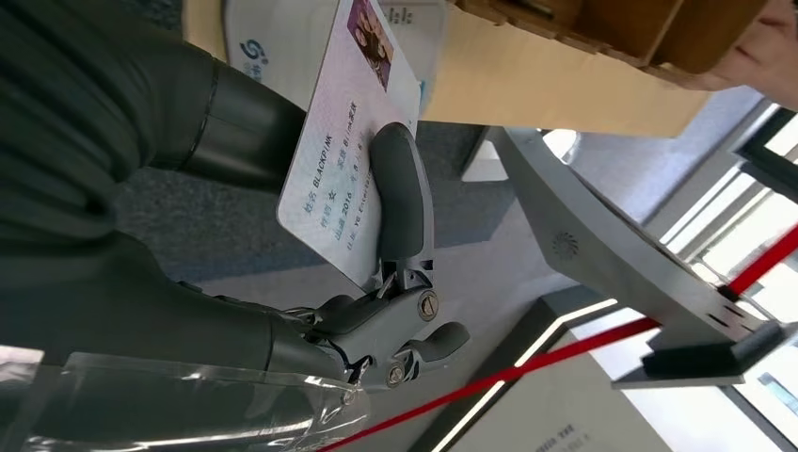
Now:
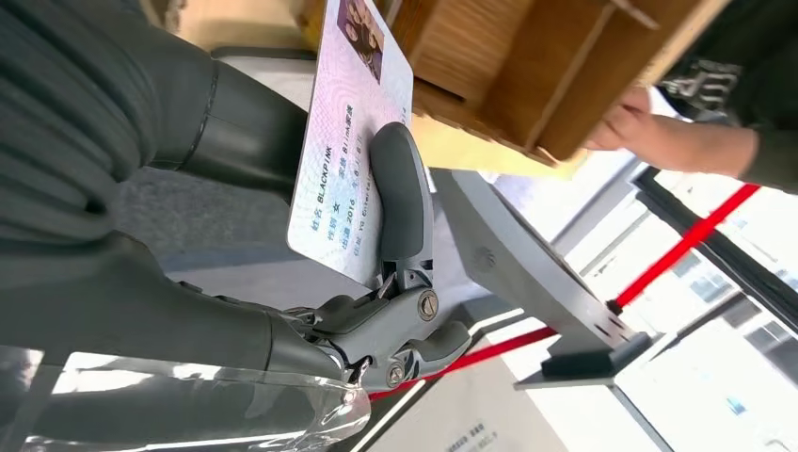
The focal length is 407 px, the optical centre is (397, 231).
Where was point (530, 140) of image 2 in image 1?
[652, 49]
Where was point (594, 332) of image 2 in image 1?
[707, 323]
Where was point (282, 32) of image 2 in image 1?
out of view
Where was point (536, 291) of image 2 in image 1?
[631, 279]
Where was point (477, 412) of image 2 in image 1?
[565, 413]
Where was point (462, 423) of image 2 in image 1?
[549, 424]
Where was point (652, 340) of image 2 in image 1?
[786, 330]
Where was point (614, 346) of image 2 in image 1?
[735, 338]
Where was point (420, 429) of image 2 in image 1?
[503, 430]
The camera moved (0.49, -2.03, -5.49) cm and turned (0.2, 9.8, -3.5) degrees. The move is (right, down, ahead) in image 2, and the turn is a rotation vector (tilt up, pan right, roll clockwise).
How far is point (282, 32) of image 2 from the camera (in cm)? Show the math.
In image 1: out of view, so can't triangulate
Depth ~ 23.4 cm
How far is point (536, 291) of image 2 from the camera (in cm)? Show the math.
In image 1: (631, 279)
Lens distortion: small
Corrected for the turn = (631, 279) rotated by (-0.2, -9.8, 3.5) degrees = (543, 288)
Shift in x = 543 - 536 = 7 px, too small to triangulate
Depth ~ 122.3 cm
